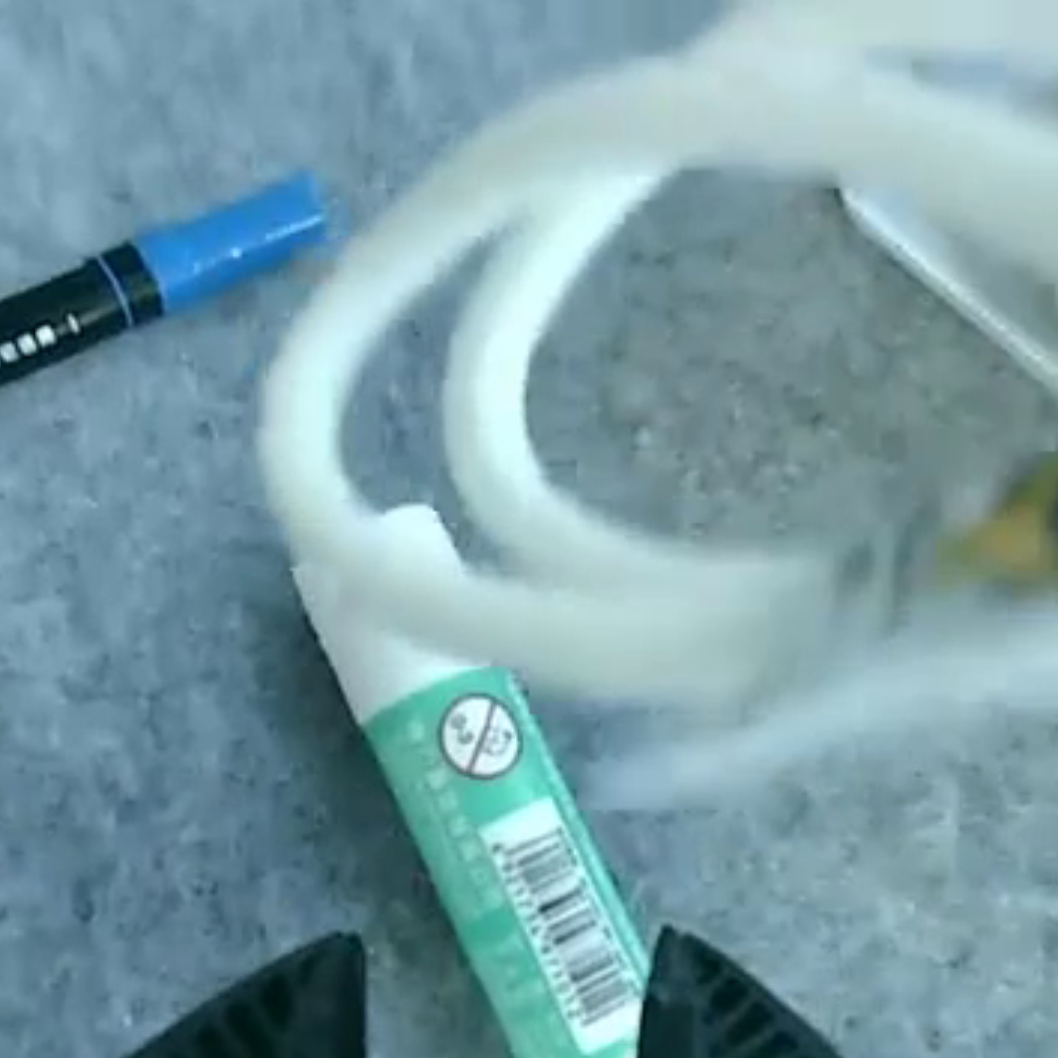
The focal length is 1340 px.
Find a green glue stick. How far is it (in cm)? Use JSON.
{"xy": [548, 939], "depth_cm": 15.1}
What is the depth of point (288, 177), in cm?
18.4
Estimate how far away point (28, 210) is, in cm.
17.5
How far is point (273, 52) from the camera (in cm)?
18.8
